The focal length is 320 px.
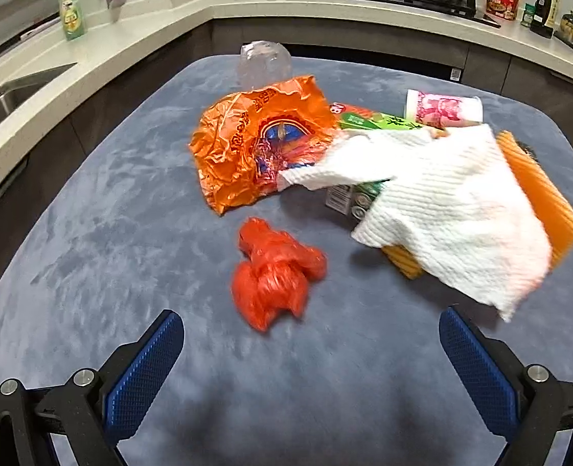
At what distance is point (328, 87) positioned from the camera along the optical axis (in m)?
0.41

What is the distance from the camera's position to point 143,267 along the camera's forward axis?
23.7cm

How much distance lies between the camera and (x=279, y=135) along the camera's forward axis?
10.31 inches

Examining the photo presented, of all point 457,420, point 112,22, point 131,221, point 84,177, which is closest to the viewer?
point 457,420

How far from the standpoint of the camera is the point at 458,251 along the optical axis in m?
0.18

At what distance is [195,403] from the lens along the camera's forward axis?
0.17 metres

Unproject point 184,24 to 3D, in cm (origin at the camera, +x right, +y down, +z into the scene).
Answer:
(-24.8, -47.9, 59.2)

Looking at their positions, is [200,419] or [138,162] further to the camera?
[138,162]

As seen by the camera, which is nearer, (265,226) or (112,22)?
(265,226)

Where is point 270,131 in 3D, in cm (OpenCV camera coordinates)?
(-1.4, -8.5, 25.5)

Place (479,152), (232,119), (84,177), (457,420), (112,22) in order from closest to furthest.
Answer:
(457,420)
(479,152)
(232,119)
(84,177)
(112,22)

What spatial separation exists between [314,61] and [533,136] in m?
0.38

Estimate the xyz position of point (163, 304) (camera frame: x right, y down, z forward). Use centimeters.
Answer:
(-9.1, 5.3, 21.7)

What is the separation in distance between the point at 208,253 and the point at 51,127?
366mm

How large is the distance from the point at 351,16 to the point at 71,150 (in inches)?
25.92

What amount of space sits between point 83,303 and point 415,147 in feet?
0.96

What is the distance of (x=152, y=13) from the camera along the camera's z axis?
2.261ft

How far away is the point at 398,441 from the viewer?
152 millimetres

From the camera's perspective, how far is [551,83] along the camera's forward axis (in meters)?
0.53

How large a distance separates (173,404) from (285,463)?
0.258 feet

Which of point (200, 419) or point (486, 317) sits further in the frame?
point (486, 317)

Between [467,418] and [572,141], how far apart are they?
37.47 inches

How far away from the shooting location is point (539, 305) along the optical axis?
0.637 ft
